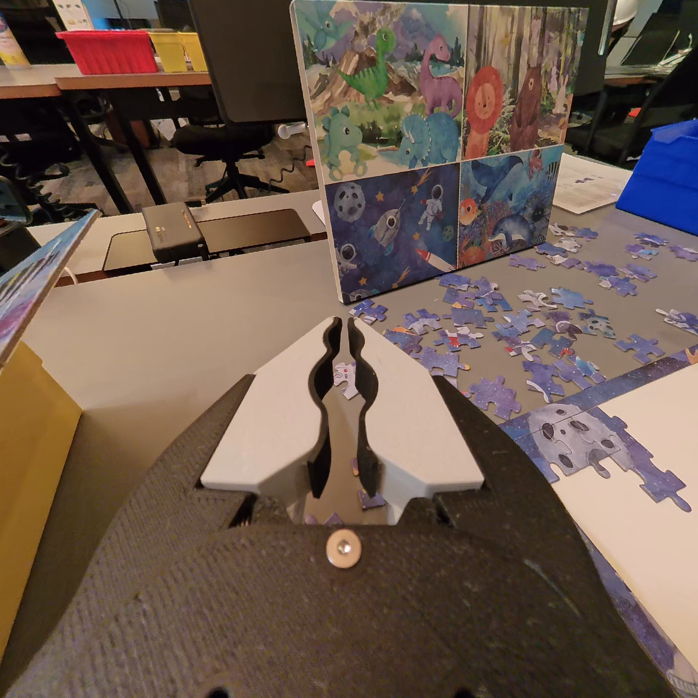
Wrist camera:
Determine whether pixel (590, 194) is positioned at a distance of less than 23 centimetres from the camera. No.
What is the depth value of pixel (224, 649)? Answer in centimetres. Approx. 4 centimetres.
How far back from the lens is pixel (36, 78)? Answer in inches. Approx. 43 inches.
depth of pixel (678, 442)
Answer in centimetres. Approx. 21 centimetres.
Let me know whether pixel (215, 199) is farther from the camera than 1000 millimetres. Yes.
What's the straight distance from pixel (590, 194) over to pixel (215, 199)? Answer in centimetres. Approx. 208 centimetres.
